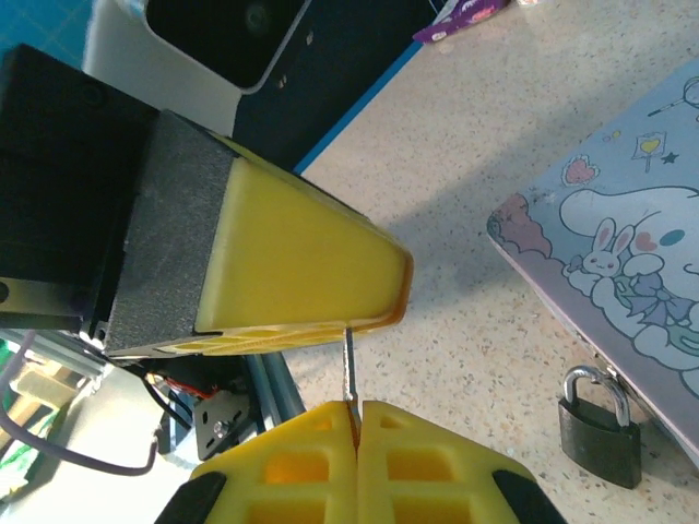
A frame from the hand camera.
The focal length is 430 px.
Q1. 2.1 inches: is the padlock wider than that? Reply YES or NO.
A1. NO

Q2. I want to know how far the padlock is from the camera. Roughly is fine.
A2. approximately 7 inches

